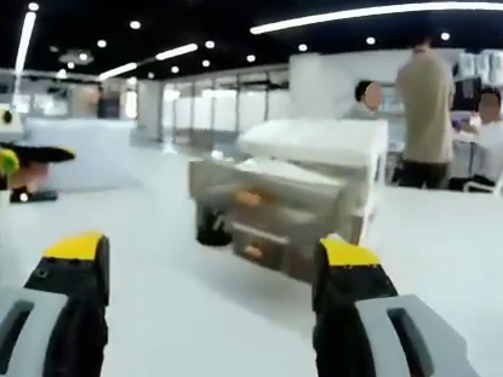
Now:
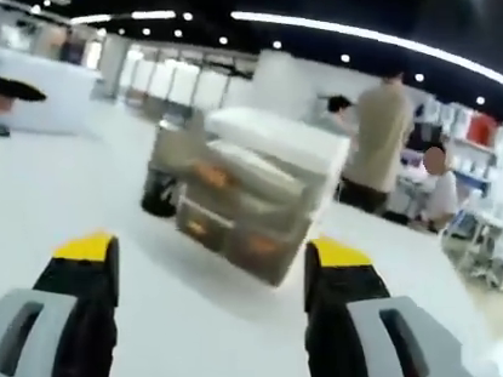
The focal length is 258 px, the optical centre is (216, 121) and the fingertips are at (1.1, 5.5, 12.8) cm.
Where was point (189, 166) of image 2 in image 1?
[227, 193]
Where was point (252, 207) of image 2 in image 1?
[290, 221]
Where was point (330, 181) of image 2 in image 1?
[371, 170]
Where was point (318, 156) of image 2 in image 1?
[353, 150]
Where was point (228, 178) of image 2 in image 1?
[261, 195]
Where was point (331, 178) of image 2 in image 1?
[372, 167]
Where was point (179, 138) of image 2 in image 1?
[212, 168]
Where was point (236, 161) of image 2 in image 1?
[268, 177]
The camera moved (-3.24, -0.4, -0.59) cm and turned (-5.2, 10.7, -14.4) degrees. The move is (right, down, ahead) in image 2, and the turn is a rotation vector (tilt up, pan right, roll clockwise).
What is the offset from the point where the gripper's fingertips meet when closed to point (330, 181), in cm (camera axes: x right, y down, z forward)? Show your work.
Match in image 1: (371, 170)
Lens distortion: too large to triangulate
Depth by eye: about 32.9 cm
Right of the camera: about 15.9 cm
Down from the camera: about 8.3 cm
Offset = (right, down, depth) - fingertips = (15.9, 8.3, 32.9) - (1.1, 5.5, 12.8) = (14.8, 2.8, 20.1) cm
If I closed now, would that point be between the fingertips? no
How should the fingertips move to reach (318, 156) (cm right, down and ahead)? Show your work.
Match in image 1: (353, 150)
Lens distortion: too large to triangulate
Depth by eye: about 32.9 cm
Right of the camera: about 13.8 cm
Down from the camera: about 4.8 cm
Offset = (right, down, depth) - fingertips = (13.8, 4.8, 32.9) - (1.1, 5.5, 12.8) = (12.7, -0.7, 20.1) cm
If I closed now, would that point be between the fingertips? no
